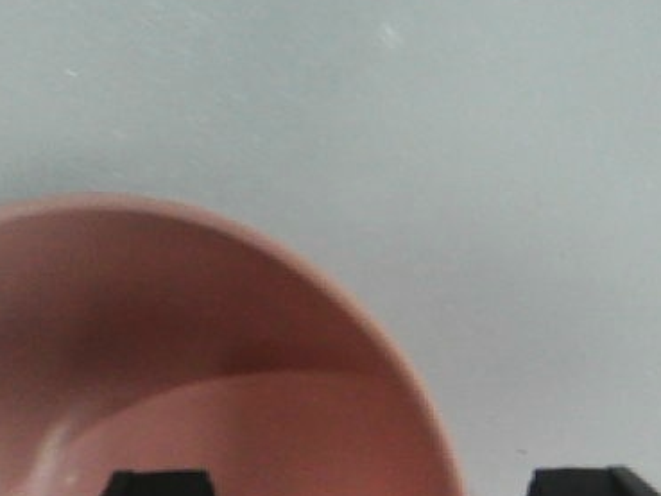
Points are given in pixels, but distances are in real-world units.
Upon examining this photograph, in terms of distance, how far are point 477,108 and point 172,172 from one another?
0.263ft

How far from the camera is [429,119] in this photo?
22.7 cm

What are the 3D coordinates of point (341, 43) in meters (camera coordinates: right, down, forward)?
(0.003, -0.053, 0.232)

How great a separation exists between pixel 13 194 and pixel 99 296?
0.065 metres

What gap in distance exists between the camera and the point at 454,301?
220 mm

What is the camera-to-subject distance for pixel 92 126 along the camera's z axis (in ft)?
0.771

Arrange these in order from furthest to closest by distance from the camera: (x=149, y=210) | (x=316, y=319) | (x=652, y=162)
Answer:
(x=652, y=162) → (x=316, y=319) → (x=149, y=210)

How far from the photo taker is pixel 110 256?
17.7 cm

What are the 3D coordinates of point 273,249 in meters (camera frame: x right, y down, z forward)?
(-0.011, 0.000, 0.171)

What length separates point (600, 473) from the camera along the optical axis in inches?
4.24

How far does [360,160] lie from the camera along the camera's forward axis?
0.227 m

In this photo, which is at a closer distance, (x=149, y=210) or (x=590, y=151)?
(x=149, y=210)

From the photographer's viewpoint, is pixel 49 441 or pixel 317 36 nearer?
pixel 49 441

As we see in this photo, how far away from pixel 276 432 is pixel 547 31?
4.79 inches

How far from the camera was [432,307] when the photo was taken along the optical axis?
0.220 m

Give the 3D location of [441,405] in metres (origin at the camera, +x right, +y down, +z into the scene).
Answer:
(0.028, 0.039, 0.217)

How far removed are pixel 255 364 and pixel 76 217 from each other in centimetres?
5.7

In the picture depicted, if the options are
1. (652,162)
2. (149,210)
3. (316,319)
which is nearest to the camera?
(149,210)

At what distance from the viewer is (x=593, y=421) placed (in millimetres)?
215

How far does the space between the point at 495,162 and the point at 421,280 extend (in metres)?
0.035

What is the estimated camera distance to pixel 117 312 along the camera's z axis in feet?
0.626

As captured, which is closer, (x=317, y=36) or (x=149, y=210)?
(x=149, y=210)
